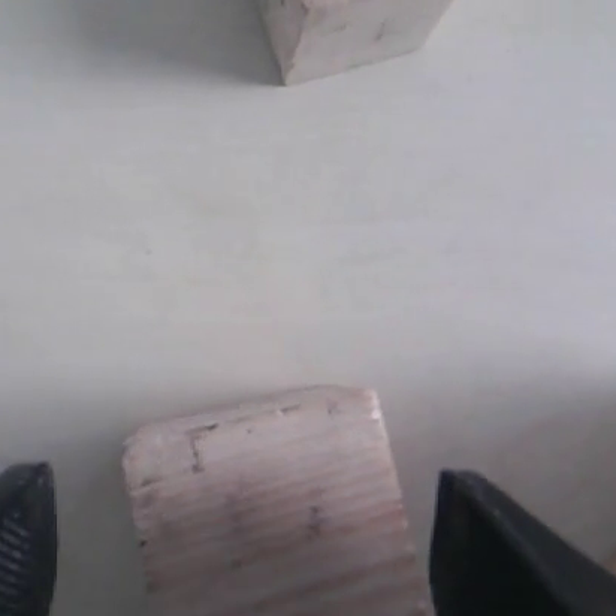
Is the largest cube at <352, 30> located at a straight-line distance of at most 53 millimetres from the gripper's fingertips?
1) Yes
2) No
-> 2
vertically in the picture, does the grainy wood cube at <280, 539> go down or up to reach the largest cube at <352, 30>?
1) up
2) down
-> 1
